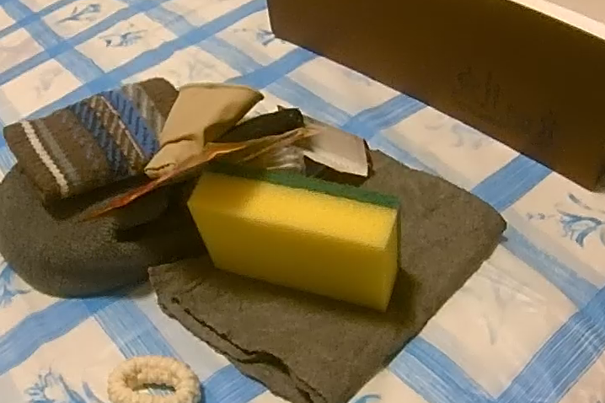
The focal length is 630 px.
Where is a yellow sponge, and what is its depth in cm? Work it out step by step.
Location: (270, 226)
Endpoints: (188, 203), (398, 256)
Apparent size = √((398 − 188)² + (256 − 203)²) = 217 px
Physical size ≈ 11.6 cm
Depth = focal length × physical size ÷ apparent size = 630 × 11.6 ÷ 217 = 33.7 cm
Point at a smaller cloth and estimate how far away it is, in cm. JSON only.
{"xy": [93, 142], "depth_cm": 44.4}
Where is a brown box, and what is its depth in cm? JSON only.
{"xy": [542, 24], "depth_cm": 35.3}
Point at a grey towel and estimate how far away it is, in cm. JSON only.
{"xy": [313, 348], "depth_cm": 34.3}
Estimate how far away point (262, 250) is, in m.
0.355
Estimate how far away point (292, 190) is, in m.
0.333
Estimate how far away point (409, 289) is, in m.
0.365
